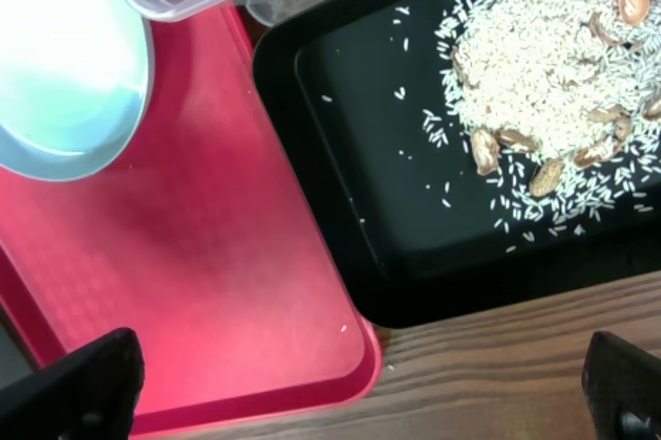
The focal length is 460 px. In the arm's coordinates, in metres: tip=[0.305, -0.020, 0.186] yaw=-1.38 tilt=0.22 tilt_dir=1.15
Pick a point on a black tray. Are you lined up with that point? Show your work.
Black tray: pixel (428, 268)
Going straight down, the gripper lands at: (422, 148)
Offset right in the picture: about 0.008 m
Offset up in the picture: about -0.080 m
Picture right, in the arm's axes = (cos(yaw), sin(yaw)) = (cos(-1.38), sin(-1.38)) = (0.190, -0.982)
Picture up, in the arm's axes = (-sin(yaw), cos(yaw)) = (0.982, 0.190)
Move = offset right * picture right + offset up * picture up = 0.008 * (0.190, -0.982) + (-0.080) * (0.982, 0.190) = (-0.077, -0.023) m
New position = tip + move = (0.305, -0.020) + (-0.077, -0.023) = (0.228, -0.043) m
Length of the move = sqrt((-0.077)^2 + (-0.023)^2) = 0.080 m
Lined up (within 0.02 m)? 0.080 >= 0.02, so no
